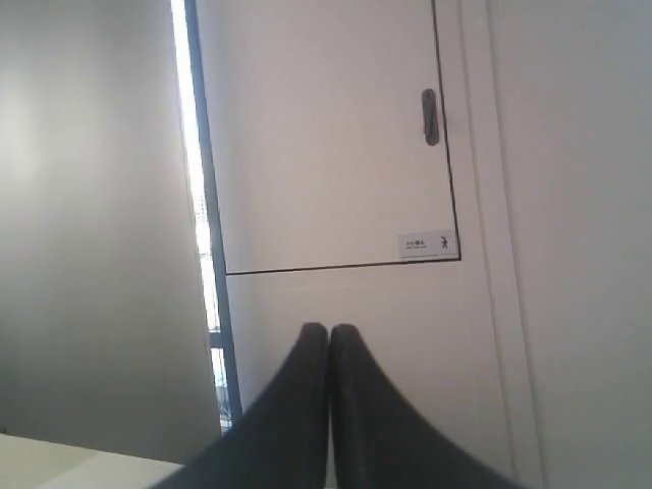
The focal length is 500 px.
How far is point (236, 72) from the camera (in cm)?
118.8
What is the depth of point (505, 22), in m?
0.899
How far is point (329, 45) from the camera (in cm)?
107.6
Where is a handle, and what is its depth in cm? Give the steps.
Location: (428, 116)
Opposite edges: (427, 89), (432, 144)
Span in the image = sqrt((432 - 427)^2 + (144 - 89)^2) = 55 px
Actual span: about 10.6 cm
Distance = focal length * actual span / span in the image = 500 * 10.6 / 55 = 96.4 cm
